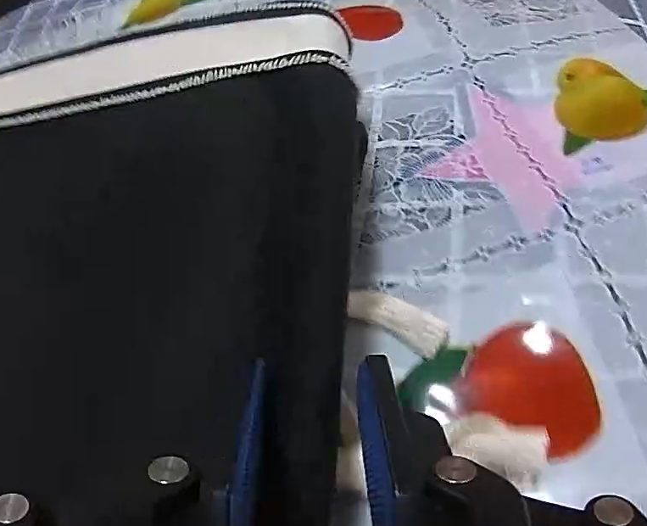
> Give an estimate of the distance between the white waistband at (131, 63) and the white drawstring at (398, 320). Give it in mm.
That's roughly 165 mm.
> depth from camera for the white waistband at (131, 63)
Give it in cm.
Roughly 21.8 cm.
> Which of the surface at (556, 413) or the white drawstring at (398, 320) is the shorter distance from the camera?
That would be the surface at (556, 413).
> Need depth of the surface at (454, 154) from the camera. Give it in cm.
I'd say 23.3 cm.
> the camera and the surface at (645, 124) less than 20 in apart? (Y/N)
Y
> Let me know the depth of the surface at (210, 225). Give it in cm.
The surface at (210, 225) sits about 16.5 cm away.
